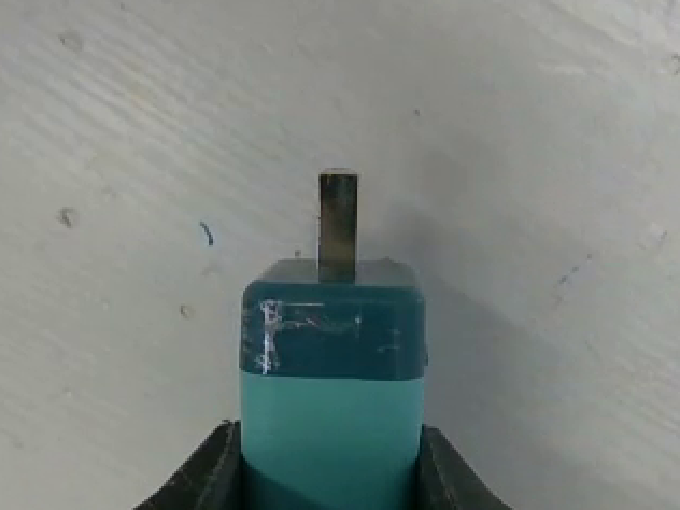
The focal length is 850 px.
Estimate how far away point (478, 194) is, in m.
0.16
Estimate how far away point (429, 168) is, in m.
0.16
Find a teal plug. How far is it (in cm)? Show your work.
Pixel: (332, 326)
Endpoints: (242, 375), (422, 375)
Size in the image = 422 - 242 = 180 px
True size ~ 2.7 cm
Depth = focal length * true size / size in the image = 850 * 2.7 / 180 = 12.8 cm
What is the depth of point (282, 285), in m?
0.12
